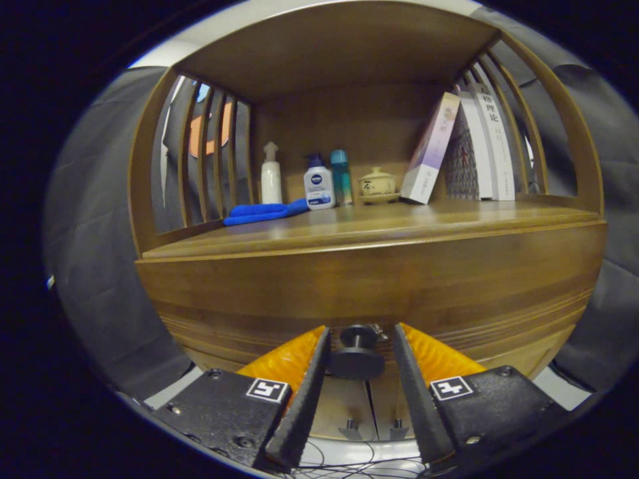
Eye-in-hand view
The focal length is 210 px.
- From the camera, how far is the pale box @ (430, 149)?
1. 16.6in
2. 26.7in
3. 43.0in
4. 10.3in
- 4.
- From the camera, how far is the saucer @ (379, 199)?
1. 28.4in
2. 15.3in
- 2.
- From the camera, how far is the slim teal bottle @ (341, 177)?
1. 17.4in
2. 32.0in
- 1.
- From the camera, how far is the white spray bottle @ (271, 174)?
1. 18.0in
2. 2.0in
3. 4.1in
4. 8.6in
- 1.
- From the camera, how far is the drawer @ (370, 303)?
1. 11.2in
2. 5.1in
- 2.
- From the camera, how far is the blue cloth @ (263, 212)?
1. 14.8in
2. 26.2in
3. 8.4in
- 1.
